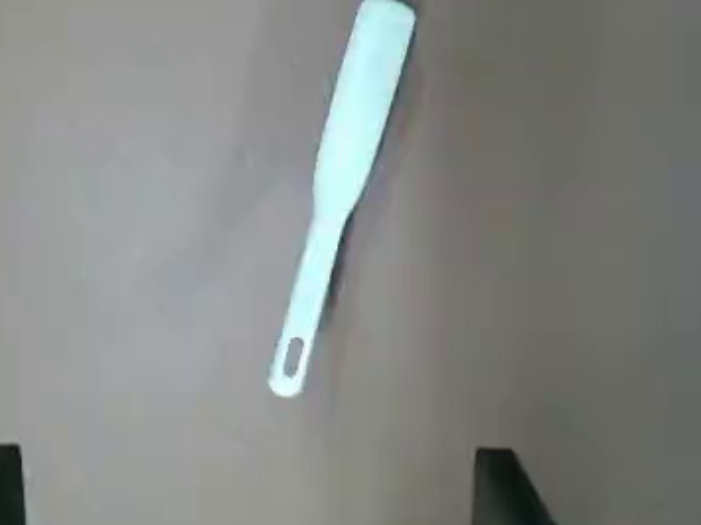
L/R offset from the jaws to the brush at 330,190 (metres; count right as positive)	0.027
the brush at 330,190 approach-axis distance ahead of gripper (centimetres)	37.7
